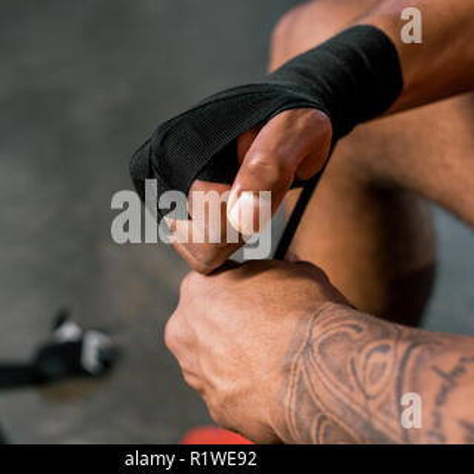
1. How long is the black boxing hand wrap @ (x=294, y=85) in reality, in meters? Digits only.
0.165
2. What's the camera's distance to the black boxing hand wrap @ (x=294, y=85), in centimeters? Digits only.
58.1
